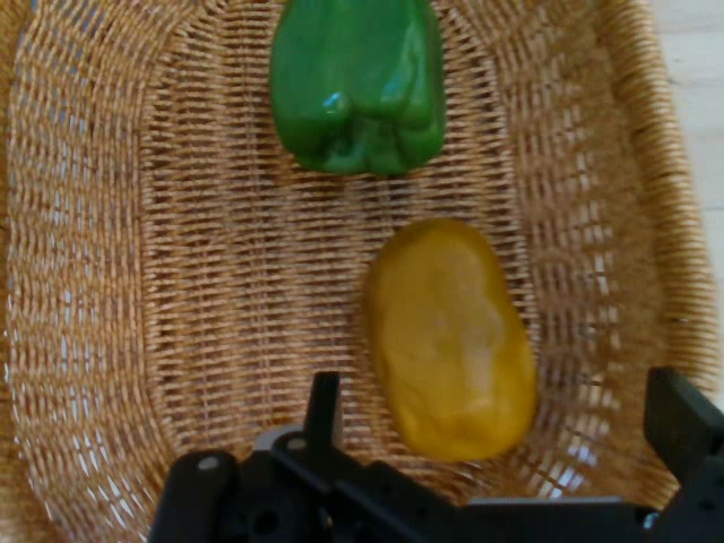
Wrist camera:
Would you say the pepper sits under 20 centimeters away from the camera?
No.
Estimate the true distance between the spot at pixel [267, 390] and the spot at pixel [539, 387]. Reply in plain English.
Around 11.6 centimeters, point to point.
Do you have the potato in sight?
Yes.
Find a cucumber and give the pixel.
I can't see the cucumber here.
